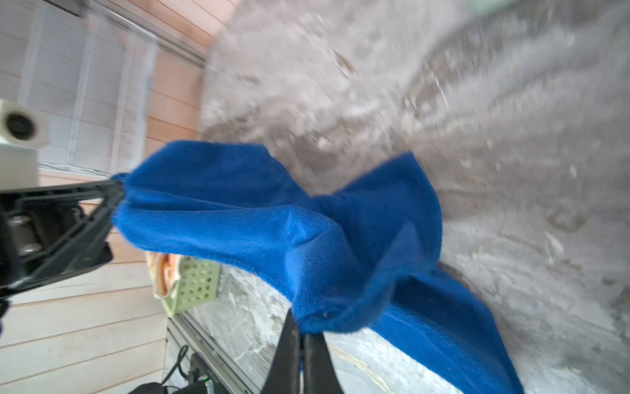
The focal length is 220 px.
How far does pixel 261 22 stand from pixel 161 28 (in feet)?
1.246

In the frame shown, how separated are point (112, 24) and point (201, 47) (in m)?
0.232

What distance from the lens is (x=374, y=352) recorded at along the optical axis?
0.683 feet

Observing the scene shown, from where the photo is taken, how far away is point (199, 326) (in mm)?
483

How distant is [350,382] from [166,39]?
2.754 feet

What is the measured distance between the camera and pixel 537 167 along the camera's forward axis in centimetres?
14.6

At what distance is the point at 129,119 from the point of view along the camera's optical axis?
507 mm

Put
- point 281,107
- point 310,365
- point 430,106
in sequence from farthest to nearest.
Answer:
1. point 281,107
2. point 430,106
3. point 310,365

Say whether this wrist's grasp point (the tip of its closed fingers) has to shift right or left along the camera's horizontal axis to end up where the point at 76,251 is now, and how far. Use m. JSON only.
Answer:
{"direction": "left", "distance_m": 0.166}

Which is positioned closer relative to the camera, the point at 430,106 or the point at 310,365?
the point at 310,365

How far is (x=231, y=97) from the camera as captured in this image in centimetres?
49.8

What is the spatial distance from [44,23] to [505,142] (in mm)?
722

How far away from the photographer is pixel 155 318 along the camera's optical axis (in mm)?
623

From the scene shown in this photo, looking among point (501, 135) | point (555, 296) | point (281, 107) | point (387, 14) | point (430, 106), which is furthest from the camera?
point (281, 107)

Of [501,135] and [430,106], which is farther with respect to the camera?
[430,106]

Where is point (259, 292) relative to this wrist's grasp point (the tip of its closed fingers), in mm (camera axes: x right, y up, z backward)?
(-64, -95, -251)

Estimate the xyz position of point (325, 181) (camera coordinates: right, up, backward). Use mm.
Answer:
(30, 14, -276)

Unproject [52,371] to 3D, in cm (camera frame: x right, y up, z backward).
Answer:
(-54.3, -36.7, -48.2)

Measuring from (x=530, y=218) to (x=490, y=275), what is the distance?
1.75 inches

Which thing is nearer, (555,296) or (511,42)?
(555,296)

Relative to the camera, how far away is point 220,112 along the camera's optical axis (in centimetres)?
53.4

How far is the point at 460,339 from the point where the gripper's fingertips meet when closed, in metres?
0.133

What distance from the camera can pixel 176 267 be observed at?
0.371m

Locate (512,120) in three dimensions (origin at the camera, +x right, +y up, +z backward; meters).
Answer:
(0.152, 0.048, -0.157)

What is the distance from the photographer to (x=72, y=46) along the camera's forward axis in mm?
449

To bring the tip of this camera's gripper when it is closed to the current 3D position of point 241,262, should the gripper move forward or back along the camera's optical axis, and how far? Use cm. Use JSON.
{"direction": "forward", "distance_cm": 4.7}

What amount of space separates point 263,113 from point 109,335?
64.2 cm
